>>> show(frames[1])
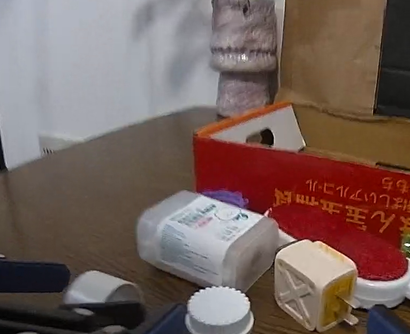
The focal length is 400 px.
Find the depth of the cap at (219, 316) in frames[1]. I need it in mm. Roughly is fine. 219
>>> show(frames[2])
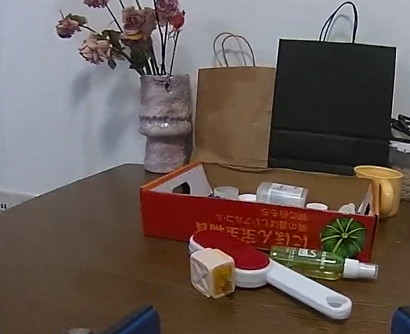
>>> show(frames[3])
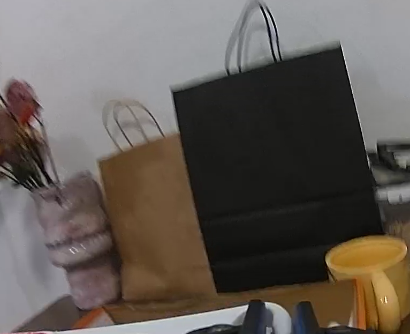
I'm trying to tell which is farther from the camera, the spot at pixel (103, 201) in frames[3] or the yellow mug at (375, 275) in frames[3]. spot at pixel (103, 201) in frames[3]
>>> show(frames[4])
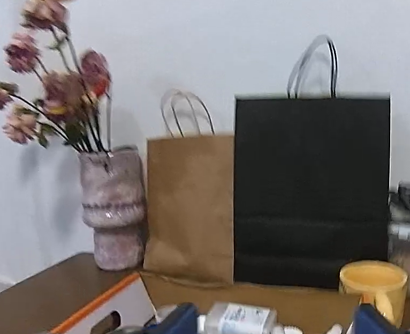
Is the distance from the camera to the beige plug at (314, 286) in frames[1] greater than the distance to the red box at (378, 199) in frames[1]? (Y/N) N
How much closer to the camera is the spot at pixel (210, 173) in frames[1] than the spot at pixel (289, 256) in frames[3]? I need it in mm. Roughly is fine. 163
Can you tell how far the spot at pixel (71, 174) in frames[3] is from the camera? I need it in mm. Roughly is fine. 809
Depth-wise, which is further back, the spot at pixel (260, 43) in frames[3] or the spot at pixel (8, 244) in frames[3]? spot at pixel (8, 244) in frames[3]
